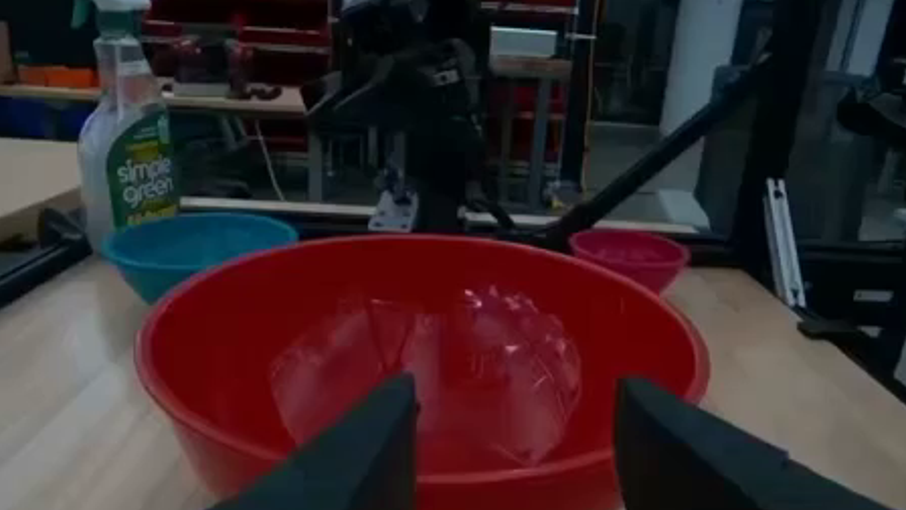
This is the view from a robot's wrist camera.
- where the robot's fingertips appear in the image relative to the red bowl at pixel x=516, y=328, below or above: below
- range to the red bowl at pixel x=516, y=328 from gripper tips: 29.1 centimeters
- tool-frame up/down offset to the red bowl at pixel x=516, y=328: down by 10.0 centimeters
